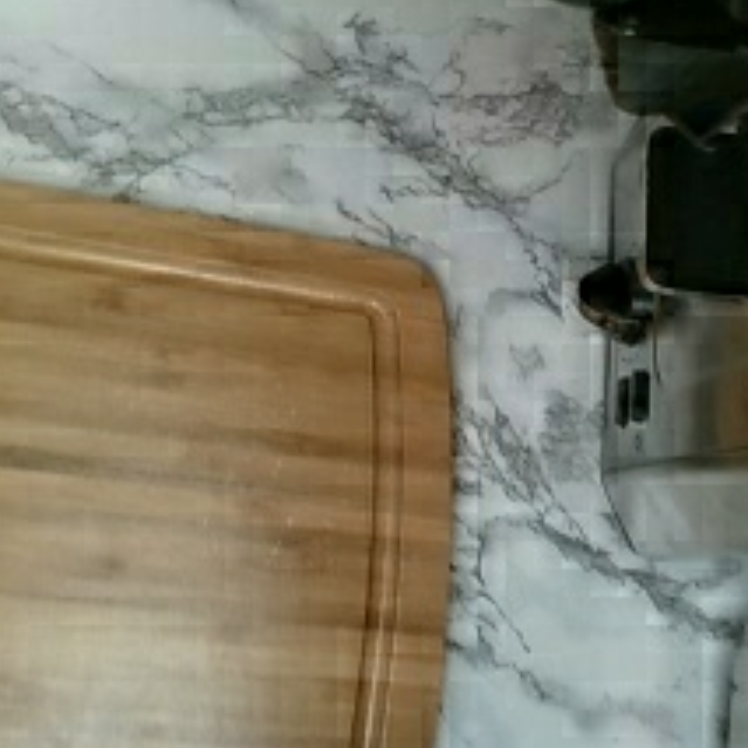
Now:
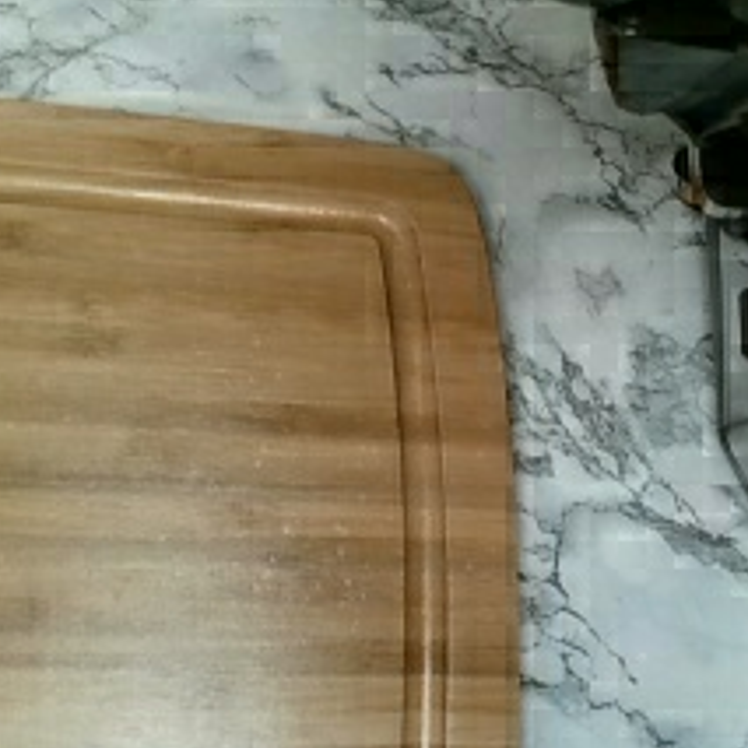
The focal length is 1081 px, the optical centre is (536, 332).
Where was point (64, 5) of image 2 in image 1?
[155, 126]
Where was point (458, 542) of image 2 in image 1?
[409, 540]
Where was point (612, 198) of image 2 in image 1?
[542, 295]
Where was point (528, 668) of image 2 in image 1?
[452, 634]
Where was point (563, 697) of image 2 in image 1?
[475, 656]
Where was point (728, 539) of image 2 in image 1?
[605, 552]
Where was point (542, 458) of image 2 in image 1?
[475, 483]
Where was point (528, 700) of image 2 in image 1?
[450, 657]
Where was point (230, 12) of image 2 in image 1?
[275, 139]
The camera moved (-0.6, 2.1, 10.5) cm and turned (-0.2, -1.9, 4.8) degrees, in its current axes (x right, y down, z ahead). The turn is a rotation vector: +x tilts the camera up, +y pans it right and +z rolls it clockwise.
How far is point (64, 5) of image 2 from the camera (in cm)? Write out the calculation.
Same point in image 1: (155, 126)
Lens distortion: small
With the camera's turn undone = (155, 126) rotated by (0.2, 1.9, -4.8) degrees = (179, 155)
Disparity in y = 155 - 5 = 150 px
Pixels from centre = 155 - 332 = -177 px
Depth = (focal length * move down - pixels from centre * move ahead) / disparity = (1081 * 2.1 - (-177) * 10.5) / 150 = (2270.1 - (-1858.5)) / 150 = 4128.6 / 150 = 27.5 cm
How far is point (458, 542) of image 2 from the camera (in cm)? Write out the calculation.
Same point in image 1: (409, 540)
Lens distortion: small
With the camera's turn undone = (409, 540) rotated by (0.2, 1.9, -4.8) degrees = (463, 544)
Disparity in x = 463 - 458 = 5 px, too small to triangulate
Depth by eye ≈ 24.8 cm
